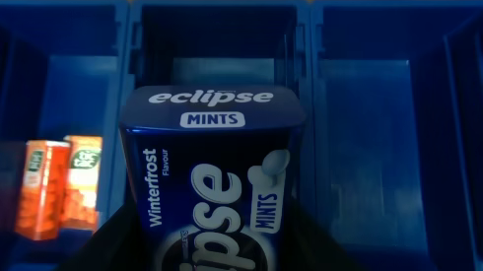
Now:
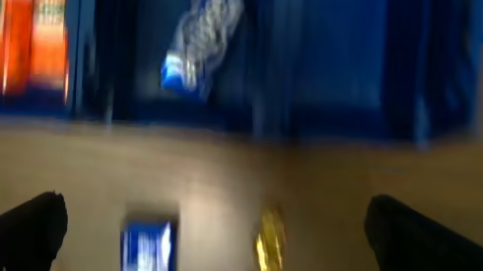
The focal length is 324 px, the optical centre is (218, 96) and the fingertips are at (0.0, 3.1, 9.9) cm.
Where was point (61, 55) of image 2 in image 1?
[93, 201]
